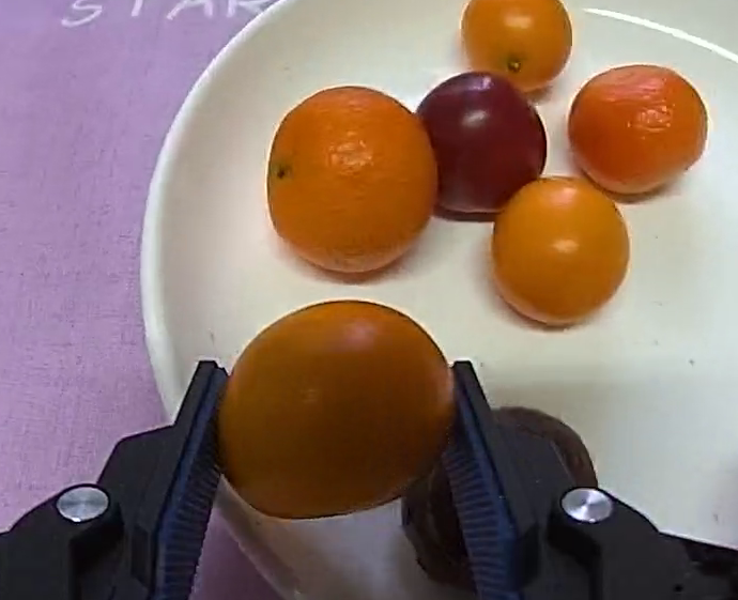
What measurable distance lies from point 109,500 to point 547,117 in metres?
0.180

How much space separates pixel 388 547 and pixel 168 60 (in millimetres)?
178

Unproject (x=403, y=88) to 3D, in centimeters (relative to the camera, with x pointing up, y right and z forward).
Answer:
(6.9, 1.2, 20.7)

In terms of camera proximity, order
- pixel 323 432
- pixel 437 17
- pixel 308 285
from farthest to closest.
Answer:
pixel 437 17 > pixel 308 285 > pixel 323 432

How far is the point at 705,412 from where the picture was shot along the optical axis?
0.530 feet

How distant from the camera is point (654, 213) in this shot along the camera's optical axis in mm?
191

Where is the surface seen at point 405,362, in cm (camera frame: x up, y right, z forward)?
(-1.0, 0.6, 10.2)

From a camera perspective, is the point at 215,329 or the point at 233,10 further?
the point at 233,10

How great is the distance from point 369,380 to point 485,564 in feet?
0.106

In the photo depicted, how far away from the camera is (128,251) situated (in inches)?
7.21

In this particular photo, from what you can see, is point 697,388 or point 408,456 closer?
point 408,456

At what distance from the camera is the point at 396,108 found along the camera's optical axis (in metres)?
0.155

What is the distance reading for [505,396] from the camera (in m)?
0.164

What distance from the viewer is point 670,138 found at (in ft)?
0.557

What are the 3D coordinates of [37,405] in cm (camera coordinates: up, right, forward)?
(-3.1, -8.9, 16.1)

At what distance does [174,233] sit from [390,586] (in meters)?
0.095

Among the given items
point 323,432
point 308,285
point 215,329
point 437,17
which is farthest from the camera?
point 437,17

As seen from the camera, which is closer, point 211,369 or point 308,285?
point 211,369

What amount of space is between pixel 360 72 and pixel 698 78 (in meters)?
0.129

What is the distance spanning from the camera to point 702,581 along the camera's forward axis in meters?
0.073

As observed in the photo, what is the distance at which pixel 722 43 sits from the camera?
21.5 centimetres

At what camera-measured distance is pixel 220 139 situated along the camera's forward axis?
0.572 ft

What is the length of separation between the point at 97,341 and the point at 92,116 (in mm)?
85
